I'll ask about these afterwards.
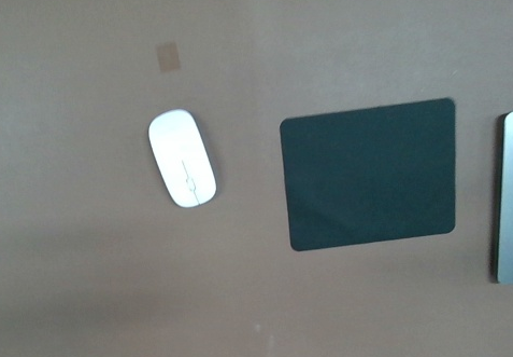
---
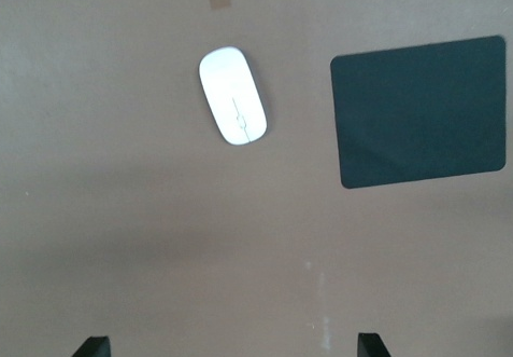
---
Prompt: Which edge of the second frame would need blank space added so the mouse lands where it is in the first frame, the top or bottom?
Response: top

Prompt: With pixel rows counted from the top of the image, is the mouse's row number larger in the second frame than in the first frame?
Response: no

